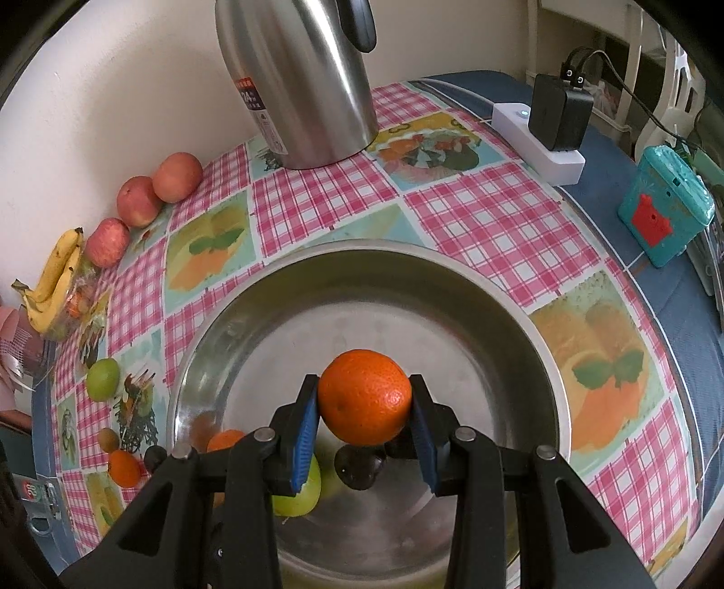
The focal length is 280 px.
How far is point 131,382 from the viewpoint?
207 mm

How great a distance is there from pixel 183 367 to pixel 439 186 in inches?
9.51

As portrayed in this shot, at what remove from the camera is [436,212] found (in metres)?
0.202

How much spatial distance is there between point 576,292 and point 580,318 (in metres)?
0.020

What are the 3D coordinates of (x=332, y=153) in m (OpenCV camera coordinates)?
(-0.029, -0.159, 0.246)

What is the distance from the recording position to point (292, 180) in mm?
257

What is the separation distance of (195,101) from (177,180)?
0.402 feet

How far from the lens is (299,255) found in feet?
0.559

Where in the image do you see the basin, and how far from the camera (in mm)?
(521,317), 126 mm

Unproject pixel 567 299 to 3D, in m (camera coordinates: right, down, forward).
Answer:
(0.143, -0.009, 0.154)

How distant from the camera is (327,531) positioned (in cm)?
13.1

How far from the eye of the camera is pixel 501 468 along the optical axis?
0.197ft

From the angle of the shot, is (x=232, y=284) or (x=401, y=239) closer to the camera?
(x=401, y=239)

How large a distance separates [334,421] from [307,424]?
1.7 centimetres

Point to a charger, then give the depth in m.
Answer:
(550, 132), 0.159 m

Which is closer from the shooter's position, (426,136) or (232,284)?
(232,284)

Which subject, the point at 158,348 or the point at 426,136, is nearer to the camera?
the point at 158,348

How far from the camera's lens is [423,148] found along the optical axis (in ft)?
0.774

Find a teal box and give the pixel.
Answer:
(663, 213)

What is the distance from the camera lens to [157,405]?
190mm
